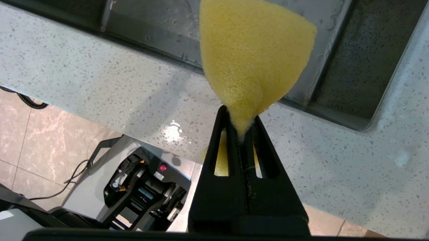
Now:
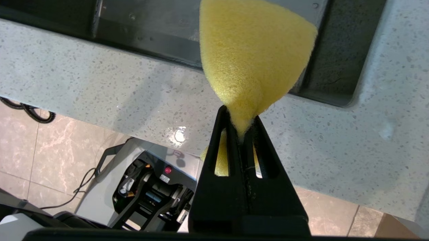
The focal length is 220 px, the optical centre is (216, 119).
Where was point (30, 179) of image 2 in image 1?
[17, 164]
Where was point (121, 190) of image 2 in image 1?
[113, 184]
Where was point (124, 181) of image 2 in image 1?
[117, 175]
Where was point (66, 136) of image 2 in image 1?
[59, 123]
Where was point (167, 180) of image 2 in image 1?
[161, 177]
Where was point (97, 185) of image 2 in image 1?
[89, 177]
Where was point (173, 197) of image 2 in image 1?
[165, 194]
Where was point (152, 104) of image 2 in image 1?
[167, 111]
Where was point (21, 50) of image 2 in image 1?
[33, 42]
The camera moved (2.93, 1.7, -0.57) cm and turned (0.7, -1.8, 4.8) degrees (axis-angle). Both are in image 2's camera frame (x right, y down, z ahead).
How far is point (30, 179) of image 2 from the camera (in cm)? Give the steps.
Match in image 1: (17, 164)
Lens distortion: small
With the camera's turn undone = (17, 164) rotated by (-0.7, 1.8, -4.8) degrees = (33, 181)
Disparity in x = 33 − 30 = 3 px, too small to triangulate
Depth by eye ≈ 139.6 cm
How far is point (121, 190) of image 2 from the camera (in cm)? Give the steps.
Match in image 1: (113, 184)
Lens distortion: small
With the camera's turn undone = (113, 184) rotated by (-0.7, 1.8, -4.8) degrees = (127, 194)
Disparity in x = 127 − 121 = 6 px, too small to triangulate
Depth by eye ≈ 103.6 cm
